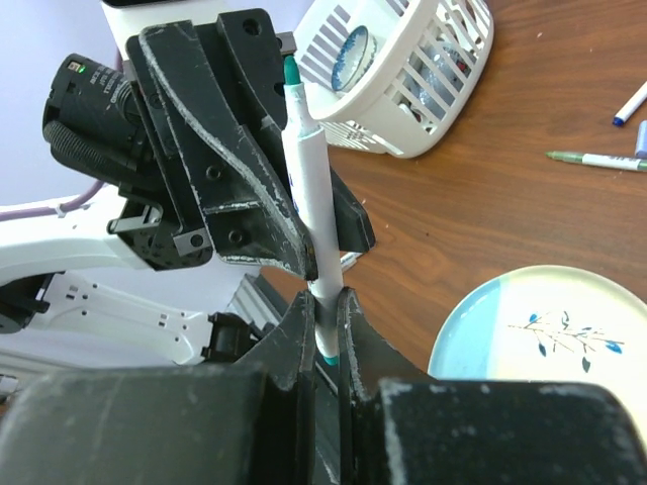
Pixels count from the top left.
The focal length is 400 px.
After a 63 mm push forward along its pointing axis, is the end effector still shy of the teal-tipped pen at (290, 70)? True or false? False
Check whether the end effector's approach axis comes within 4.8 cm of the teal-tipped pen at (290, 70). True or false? False
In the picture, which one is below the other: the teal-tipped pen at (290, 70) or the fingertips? The fingertips
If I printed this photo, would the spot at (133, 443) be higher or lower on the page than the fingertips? Lower
